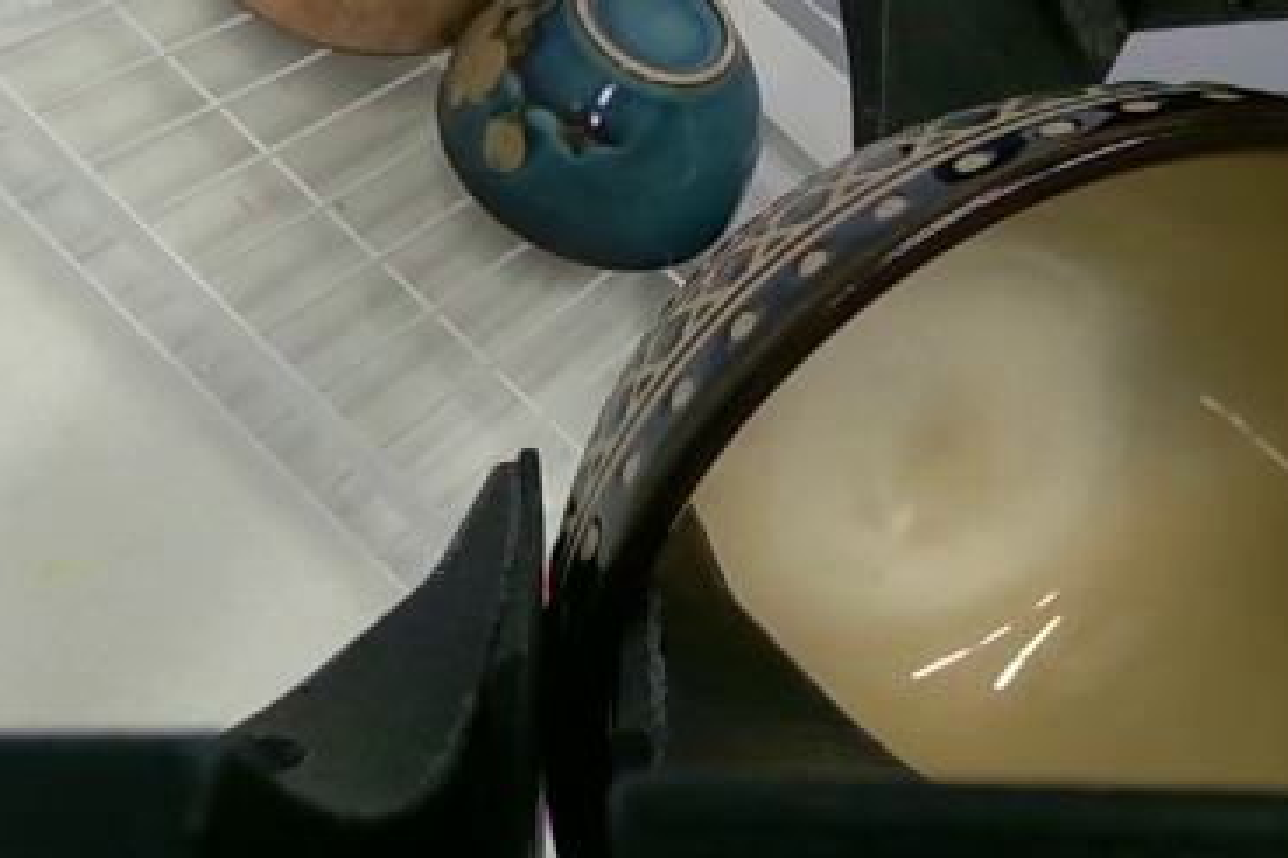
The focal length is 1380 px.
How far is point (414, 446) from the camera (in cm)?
48.1
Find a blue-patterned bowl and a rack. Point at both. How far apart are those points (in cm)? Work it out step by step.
Blue-patterned bowl: at (603, 99), depth ≈ 45.8 cm
Rack: at (243, 187), depth ≈ 51.0 cm
Offset across the image ≈ 13.8 cm
Depth offset = 51.0 - 45.8 = 5.2 cm
Straight-line distance = √(offset across the image² + depth offset²) = √(13.8² + 5.2²) = 14.7 cm
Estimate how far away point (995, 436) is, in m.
0.168
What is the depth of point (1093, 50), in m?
0.207
